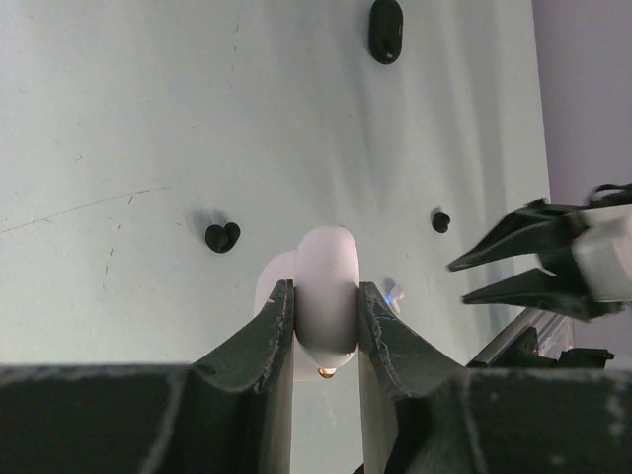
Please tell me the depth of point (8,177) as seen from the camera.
around 23.8 cm
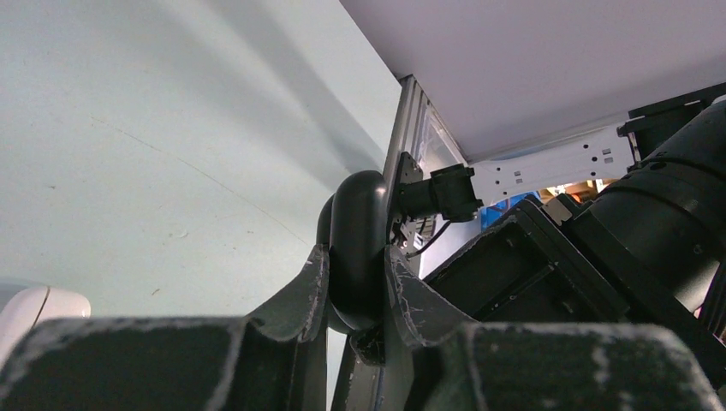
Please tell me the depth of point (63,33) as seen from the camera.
around 29.3 cm
